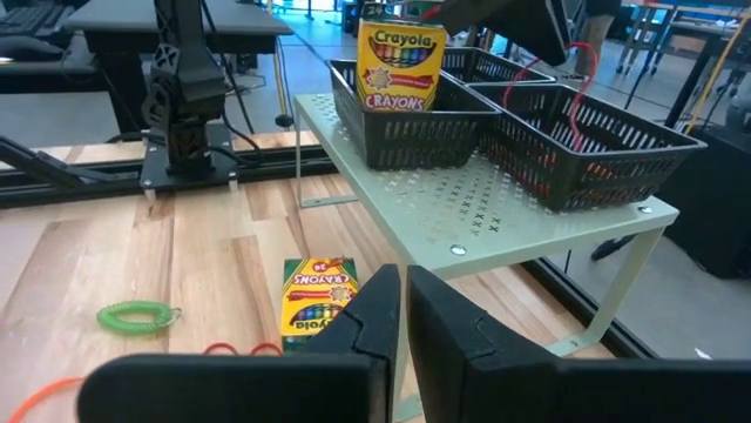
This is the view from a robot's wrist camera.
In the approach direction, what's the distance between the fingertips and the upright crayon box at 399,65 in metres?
0.260
